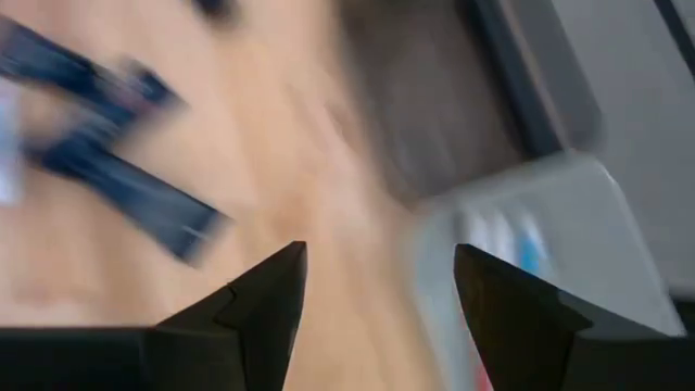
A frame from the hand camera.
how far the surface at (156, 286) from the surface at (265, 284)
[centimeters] 22.9 cm
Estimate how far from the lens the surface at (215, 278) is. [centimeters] 26.7 cm
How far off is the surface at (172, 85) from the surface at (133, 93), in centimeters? 3.0 cm
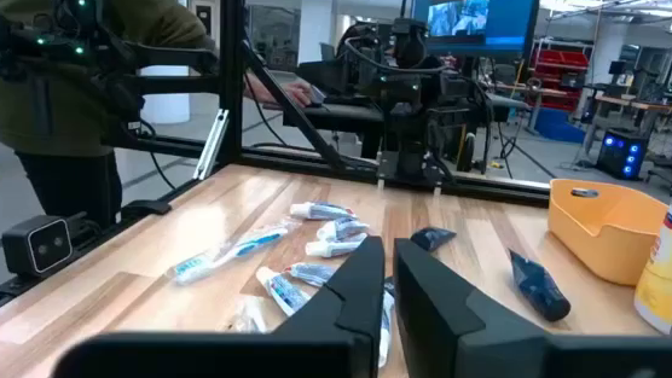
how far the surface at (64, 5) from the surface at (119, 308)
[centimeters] 56.2 cm
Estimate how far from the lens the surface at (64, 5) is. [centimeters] 65.8 cm
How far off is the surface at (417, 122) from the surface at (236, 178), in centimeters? 34.6 cm
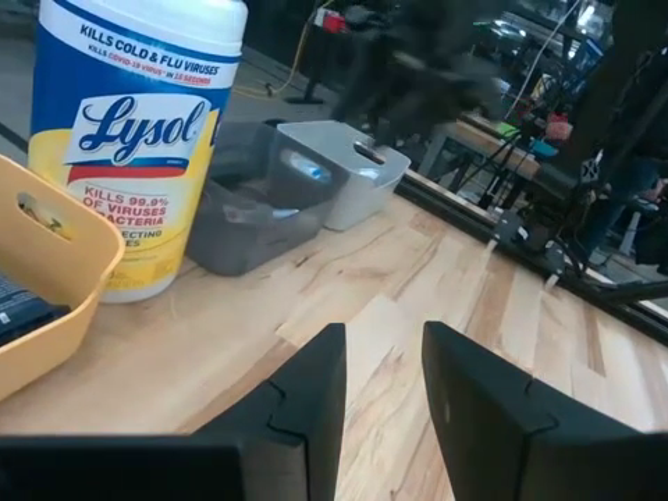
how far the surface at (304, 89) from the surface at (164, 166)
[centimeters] 507.4 cm
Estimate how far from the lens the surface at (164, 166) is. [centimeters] 27.7 cm
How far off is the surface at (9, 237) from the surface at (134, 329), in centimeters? 9.5 cm
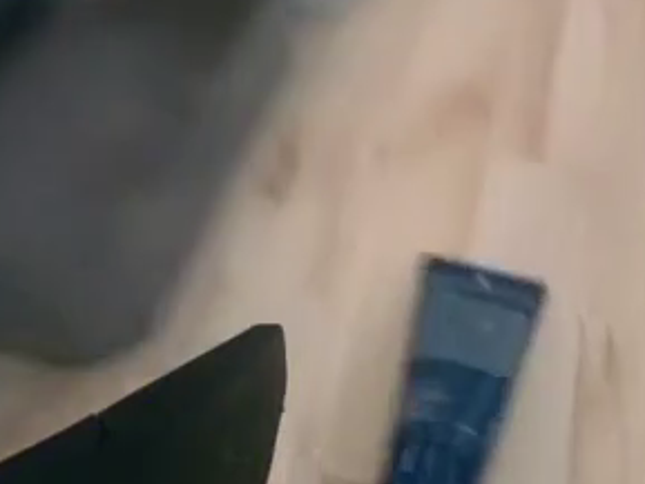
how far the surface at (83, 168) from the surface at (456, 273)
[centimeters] 15.7 cm
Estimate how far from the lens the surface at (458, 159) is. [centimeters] 30.7 cm
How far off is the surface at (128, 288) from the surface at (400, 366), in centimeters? 9.2 cm
